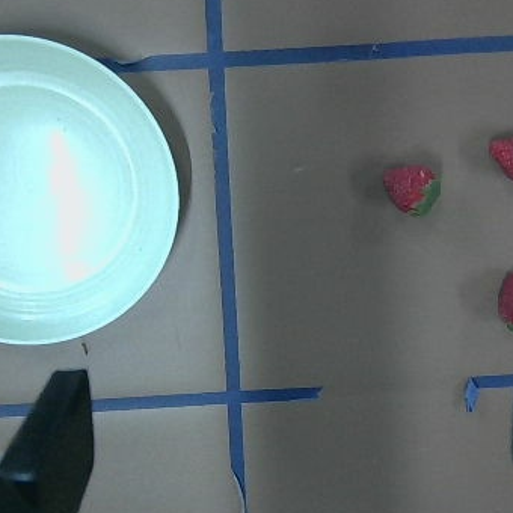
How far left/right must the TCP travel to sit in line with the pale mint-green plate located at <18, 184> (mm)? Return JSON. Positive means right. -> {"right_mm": -168}
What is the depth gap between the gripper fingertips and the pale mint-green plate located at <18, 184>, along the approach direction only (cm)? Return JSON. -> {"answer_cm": 29.8}
